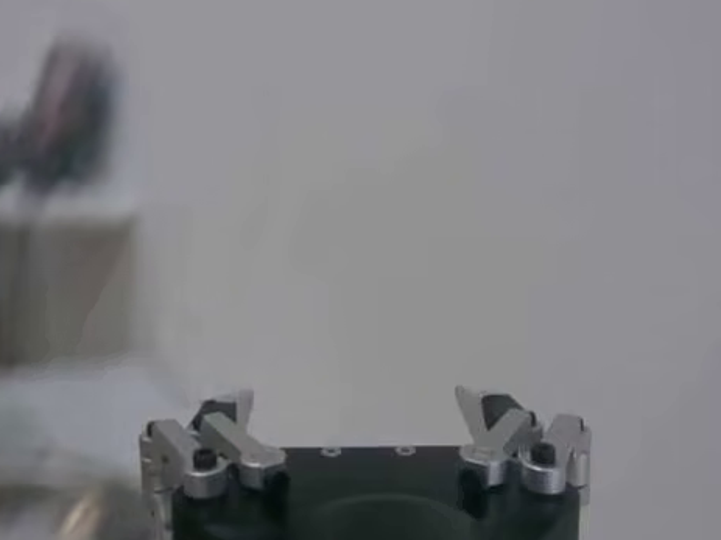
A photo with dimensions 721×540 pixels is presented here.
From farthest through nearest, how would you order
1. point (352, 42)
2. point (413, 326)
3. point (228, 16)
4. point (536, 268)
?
point (228, 16)
point (352, 42)
point (413, 326)
point (536, 268)

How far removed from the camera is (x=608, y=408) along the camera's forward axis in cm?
41.6

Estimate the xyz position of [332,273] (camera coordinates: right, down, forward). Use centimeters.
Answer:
(-3.4, 0.4, 61.1)

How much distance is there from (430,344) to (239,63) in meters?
0.509

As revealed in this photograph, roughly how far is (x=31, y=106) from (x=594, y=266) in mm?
1206

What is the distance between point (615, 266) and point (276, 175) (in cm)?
43.2

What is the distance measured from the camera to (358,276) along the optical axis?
23.01 inches

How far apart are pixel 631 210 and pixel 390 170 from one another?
24.3 centimetres

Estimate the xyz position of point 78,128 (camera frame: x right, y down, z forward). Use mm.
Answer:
(-594, -298, 1050)

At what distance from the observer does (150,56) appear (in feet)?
3.037

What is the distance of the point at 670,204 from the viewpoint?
395 mm

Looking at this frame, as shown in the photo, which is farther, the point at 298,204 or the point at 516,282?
the point at 298,204

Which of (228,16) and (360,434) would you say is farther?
(228,16)

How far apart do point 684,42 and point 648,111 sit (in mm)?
50

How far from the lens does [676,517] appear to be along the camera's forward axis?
1.241ft

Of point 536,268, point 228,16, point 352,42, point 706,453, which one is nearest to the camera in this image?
point 706,453

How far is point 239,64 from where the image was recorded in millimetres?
750

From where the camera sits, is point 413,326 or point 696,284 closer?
point 696,284

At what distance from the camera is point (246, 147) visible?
72.8cm

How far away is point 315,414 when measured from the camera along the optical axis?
2.024 feet

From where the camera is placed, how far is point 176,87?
86.0cm

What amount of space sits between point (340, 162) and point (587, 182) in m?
0.281

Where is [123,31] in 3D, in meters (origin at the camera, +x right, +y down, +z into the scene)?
(-0.472, -0.474, 1.001)
